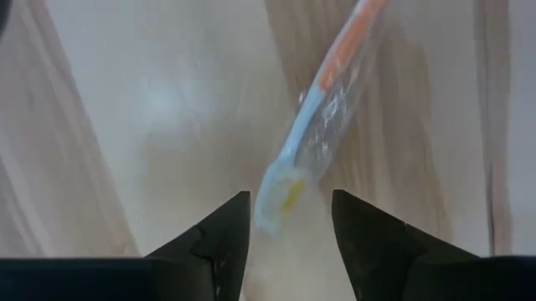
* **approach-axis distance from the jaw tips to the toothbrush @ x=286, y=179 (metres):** 0.019
